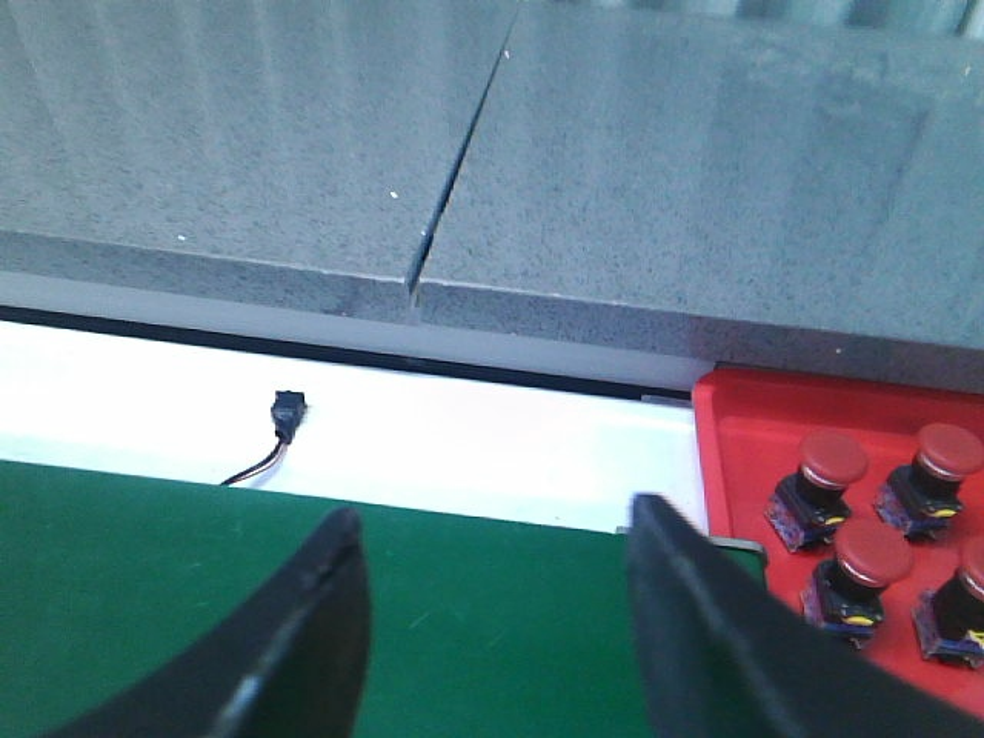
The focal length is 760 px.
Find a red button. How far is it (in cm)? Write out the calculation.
Pixel: (872, 549)
Edge pixels: (842, 566), (900, 535)
Apparent span = √((900 − 842)² + (566 − 535)²) = 66 px
Physical span ≈ 3.5 cm
Distance from the camera = focal length × physical span / apparent span = 760 × 3.5 / 66 = 40.3 cm
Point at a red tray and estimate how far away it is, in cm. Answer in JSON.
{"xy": [757, 415], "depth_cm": 55.0}
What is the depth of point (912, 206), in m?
0.613
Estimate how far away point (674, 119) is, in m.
0.717
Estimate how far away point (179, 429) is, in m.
0.531
